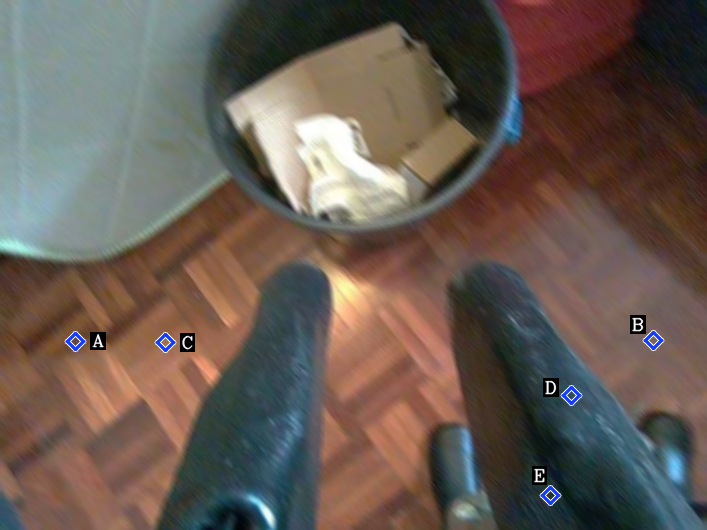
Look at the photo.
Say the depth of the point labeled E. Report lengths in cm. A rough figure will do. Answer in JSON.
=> {"result_cm": 6}
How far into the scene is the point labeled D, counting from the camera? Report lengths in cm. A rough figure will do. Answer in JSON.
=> {"result_cm": 6}
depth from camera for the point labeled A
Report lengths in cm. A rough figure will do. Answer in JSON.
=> {"result_cm": 72}
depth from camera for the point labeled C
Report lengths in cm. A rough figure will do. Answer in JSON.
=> {"result_cm": 70}
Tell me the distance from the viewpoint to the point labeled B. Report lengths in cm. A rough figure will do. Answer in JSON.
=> {"result_cm": 61}
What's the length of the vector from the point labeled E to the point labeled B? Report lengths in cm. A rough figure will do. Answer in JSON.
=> {"result_cm": 67}
